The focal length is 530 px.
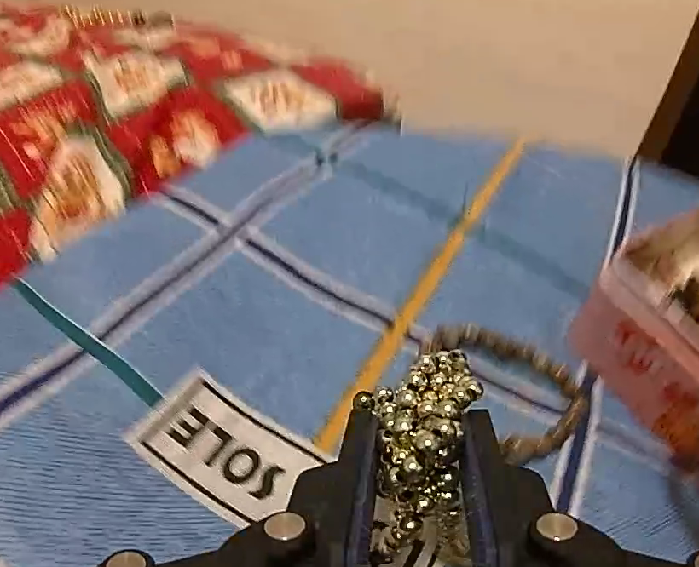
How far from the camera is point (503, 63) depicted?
47.66 inches

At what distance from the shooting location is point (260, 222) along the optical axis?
8.92 inches

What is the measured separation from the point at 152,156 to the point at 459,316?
0.653 ft

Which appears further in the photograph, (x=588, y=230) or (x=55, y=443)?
(x=588, y=230)

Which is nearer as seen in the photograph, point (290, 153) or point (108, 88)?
point (290, 153)

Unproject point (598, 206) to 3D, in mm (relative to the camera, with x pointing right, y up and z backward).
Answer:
(152, 48, -294)

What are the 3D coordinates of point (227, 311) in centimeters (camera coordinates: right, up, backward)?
(-4.5, -1.0, -18.9)

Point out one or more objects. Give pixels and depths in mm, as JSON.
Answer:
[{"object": "blue plaid cloth", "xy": [69, 455], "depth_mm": 131}, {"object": "tin", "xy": [649, 378], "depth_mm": 179}]

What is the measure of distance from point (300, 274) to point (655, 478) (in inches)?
6.40

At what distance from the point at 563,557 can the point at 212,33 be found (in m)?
0.542

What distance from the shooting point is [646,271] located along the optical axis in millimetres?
238

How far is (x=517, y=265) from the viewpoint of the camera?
0.241m

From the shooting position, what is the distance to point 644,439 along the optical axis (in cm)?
17.9

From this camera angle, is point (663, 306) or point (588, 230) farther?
point (588, 230)

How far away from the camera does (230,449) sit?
0.504 ft

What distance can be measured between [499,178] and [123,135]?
225 millimetres

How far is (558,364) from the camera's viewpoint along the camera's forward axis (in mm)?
203

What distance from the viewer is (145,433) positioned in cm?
14.6
